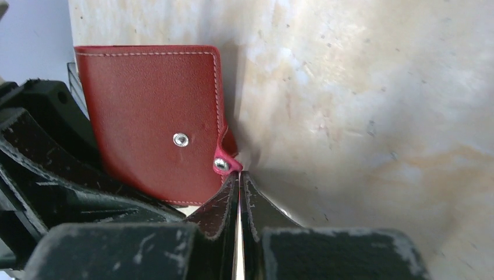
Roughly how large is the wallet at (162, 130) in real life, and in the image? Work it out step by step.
Real size: about 10.0 cm
Edges: (145, 46), (177, 204)
Apparent size = sqrt((177 - 145)^2 + (204 - 46)^2) = 161 px
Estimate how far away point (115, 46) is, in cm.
12.9
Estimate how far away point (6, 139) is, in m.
0.111
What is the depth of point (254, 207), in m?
0.091
